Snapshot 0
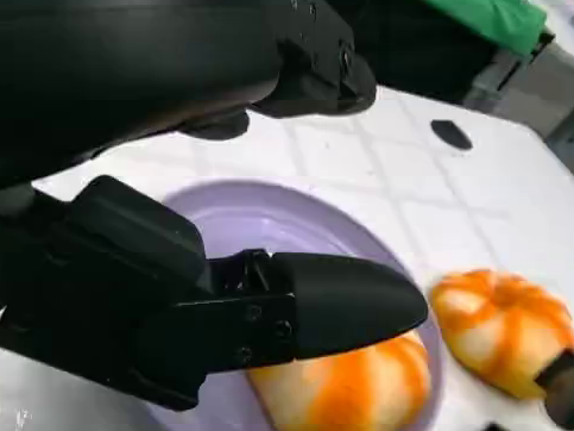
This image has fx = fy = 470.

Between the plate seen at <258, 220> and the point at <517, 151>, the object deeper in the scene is the point at <517, 151>.
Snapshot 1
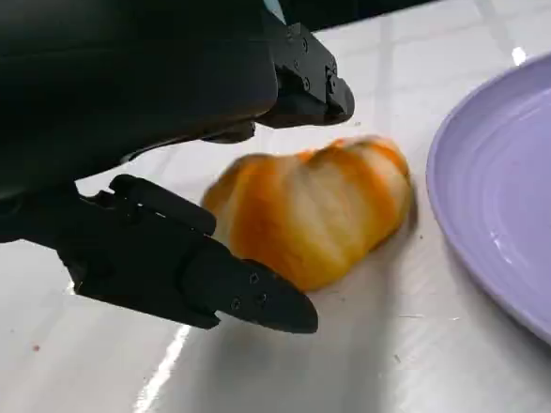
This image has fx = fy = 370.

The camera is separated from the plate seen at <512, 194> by 14.9 cm.
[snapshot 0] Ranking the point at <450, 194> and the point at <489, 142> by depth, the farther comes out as the point at <489, 142>.
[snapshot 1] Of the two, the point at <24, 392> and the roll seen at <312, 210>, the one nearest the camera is the roll seen at <312, 210>.
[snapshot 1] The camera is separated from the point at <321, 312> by 14.8 cm.
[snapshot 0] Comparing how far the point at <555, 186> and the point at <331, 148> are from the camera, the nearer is the point at <331, 148>.
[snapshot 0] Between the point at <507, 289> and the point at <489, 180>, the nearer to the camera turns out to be the point at <507, 289>.
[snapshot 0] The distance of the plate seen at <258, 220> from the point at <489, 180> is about 30.8 cm.
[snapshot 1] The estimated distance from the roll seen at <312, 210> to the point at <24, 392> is 15.9 cm.
